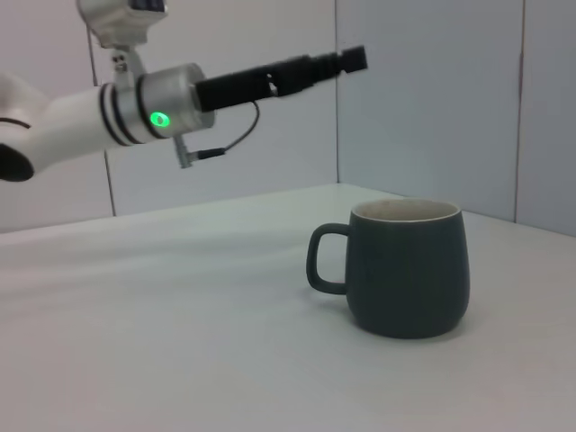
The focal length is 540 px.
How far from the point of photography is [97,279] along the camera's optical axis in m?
0.55

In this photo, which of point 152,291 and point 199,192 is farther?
point 199,192

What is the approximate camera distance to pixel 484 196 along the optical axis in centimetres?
70.6

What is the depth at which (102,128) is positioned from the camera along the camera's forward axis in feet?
1.62

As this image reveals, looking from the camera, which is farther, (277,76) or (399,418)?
(277,76)

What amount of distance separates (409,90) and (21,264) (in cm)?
55.5

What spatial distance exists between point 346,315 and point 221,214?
0.40 meters

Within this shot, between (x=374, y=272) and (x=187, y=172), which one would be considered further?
(x=187, y=172)

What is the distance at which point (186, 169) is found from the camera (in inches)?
33.51

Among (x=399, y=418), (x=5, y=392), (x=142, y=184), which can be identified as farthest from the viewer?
(x=142, y=184)

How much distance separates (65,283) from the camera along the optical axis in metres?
0.54

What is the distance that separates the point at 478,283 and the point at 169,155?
519 mm

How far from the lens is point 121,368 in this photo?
36.8 cm

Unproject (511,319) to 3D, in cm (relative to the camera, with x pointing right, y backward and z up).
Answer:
(16.3, -41.3, -7.7)

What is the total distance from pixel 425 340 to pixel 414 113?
0.47m

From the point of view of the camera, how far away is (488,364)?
1.149 ft

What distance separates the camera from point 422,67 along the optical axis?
0.76 m

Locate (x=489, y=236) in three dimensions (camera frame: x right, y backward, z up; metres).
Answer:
(0.223, -0.627, -0.022)

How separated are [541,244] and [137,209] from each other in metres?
0.56

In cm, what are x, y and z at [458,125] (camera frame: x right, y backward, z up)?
(21.7, -72.3, 12.1)

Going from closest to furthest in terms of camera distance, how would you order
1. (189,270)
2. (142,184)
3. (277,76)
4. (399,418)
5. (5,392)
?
(399,418), (5,392), (277,76), (189,270), (142,184)

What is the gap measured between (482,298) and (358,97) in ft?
1.68

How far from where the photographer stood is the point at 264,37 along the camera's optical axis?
859mm
